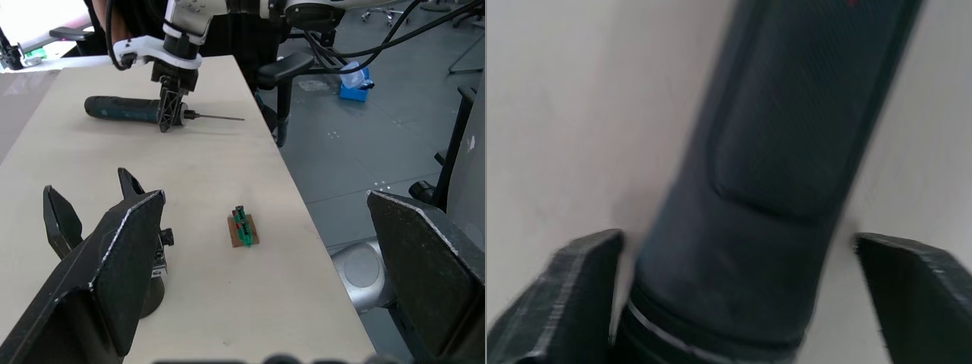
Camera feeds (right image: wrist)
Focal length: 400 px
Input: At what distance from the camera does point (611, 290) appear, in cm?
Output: 9.0 cm
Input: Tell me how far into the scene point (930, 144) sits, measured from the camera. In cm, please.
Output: 10.1 cm
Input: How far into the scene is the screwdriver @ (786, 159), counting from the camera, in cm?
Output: 7.5 cm
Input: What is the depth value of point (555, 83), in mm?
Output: 94 mm
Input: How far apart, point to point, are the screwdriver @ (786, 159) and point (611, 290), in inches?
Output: 2.0 in
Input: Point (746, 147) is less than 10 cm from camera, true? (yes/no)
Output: yes
